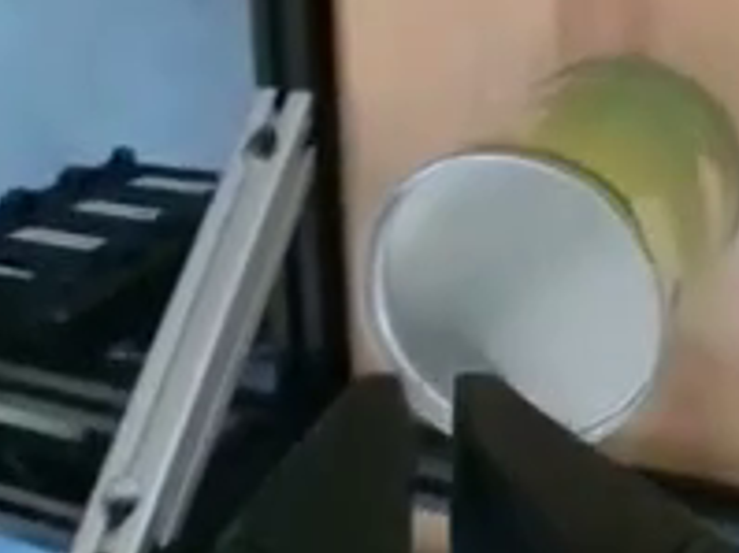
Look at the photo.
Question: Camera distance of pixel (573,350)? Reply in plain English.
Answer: 265 millimeters.

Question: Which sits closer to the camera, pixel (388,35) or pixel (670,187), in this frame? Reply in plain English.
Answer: Should be pixel (670,187).

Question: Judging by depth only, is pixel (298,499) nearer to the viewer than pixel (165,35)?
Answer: Yes

